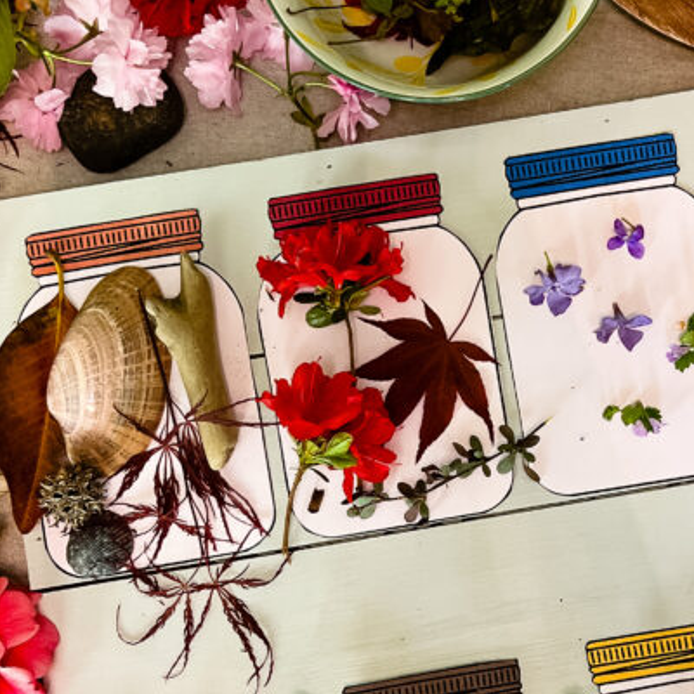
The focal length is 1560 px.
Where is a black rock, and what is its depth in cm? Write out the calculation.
Location: (117, 127)
Edges: (59, 134), (184, 117)
Apparent size = sqrt((184 - 59)**2 + (134 - 117)**2) = 126 px
Actual size ~ 5.6 cm
Depth = focal length * actual size / apparent size = 1560 * 5.6 / 126 = 69.3 cm
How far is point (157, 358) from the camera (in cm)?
69.1
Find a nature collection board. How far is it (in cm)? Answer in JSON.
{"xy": [564, 597], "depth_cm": 69.9}
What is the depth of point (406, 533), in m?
0.698
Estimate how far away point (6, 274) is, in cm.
70.0
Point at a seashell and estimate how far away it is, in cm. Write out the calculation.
Location: (110, 375)
Edges: (98, 469), (122, 269)
Apparent size = sqrt((122 - 98)**2 + (469 - 269)**2) = 201 px
Actual size ~ 8.9 cm
Depth = focal length * actual size / apparent size = 1560 * 8.9 / 201 = 69.1 cm
